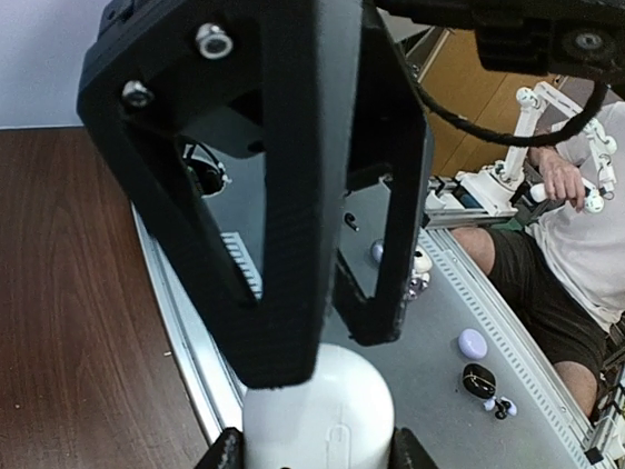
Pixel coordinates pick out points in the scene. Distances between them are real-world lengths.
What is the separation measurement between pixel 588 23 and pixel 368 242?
523 mm

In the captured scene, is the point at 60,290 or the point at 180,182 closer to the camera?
the point at 180,182

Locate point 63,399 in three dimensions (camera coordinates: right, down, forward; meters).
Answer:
(-0.211, 0.137, 0.247)

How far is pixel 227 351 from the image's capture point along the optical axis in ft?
0.213

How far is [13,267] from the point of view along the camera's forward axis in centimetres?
30.6

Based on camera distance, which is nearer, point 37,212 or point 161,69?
point 161,69

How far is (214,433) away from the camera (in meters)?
0.287

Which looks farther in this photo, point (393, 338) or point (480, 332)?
point (480, 332)

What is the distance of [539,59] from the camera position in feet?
0.275

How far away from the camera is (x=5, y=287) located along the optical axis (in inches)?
11.26

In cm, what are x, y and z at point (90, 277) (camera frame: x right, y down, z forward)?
(-23.3, 4.2, 34.4)

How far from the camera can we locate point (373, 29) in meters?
0.082

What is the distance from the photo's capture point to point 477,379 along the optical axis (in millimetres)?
432

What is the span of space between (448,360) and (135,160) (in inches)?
19.34

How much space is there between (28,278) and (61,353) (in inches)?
3.79

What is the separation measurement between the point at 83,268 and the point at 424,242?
1.775 ft

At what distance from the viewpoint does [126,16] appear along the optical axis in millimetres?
74

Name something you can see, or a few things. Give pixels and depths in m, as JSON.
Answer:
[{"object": "closed case", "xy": [319, 426], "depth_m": 0.078}, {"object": "grey bench", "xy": [569, 465], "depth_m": 0.401}, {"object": "person", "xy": [592, 231], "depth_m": 0.719}]
